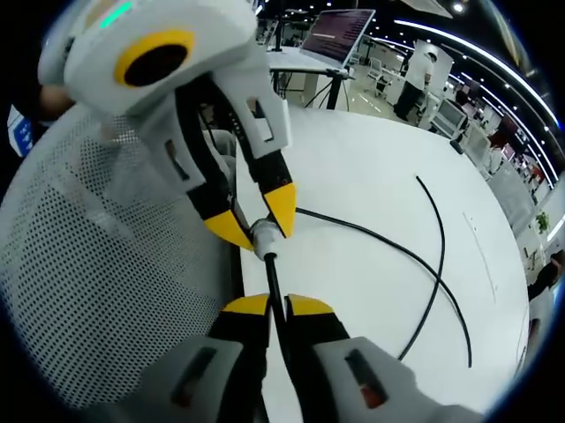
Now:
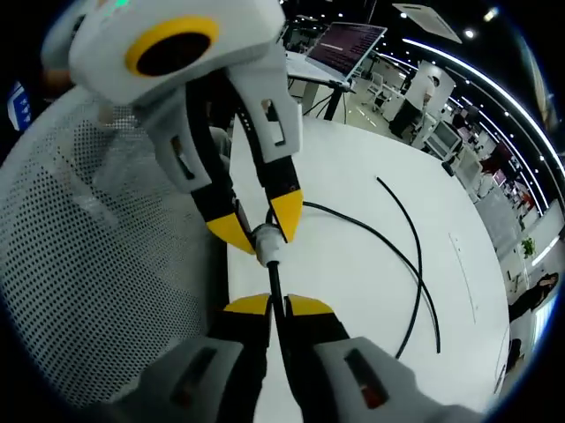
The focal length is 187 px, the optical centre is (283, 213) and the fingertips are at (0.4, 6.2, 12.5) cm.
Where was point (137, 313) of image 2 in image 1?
[157, 317]
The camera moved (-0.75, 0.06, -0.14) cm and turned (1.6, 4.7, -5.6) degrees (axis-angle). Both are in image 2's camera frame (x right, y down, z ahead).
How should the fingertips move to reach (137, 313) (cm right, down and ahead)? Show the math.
Same point in image 1: (157, 317)
Lens distortion: too large to triangulate
Estimated depth ≈ 13.7 cm
Right of the camera ≈ -16.3 cm
Down from the camera ≈ 11.1 cm
Offset = (right, down, depth) - fingertips = (-16.3, 11.1, 13.7) - (0.4, 6.2, 12.5) = (-16.7, 4.9, 1.2) cm
Between the fingers? no
